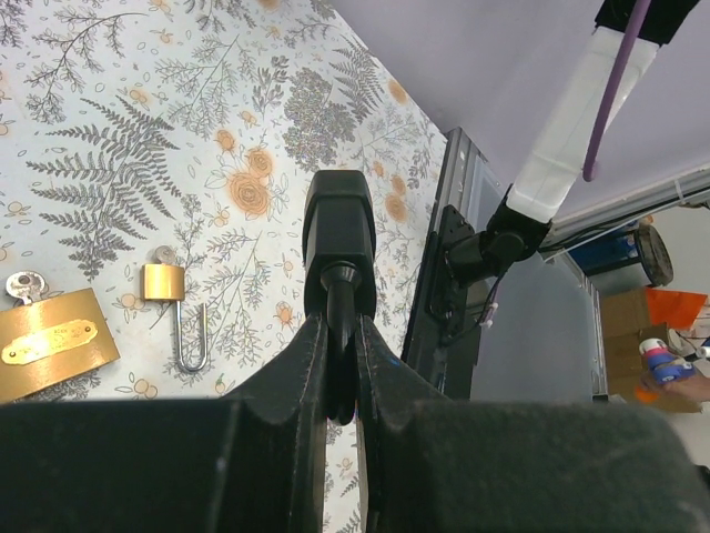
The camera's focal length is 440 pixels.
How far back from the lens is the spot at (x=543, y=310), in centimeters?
78.9cm
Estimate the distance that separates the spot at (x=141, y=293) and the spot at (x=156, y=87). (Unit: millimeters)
188mm
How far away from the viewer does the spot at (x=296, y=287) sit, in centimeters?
41.6cm
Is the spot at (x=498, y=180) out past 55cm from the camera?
Yep
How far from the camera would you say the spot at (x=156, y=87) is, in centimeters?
37.7cm
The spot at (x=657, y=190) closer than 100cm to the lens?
Yep
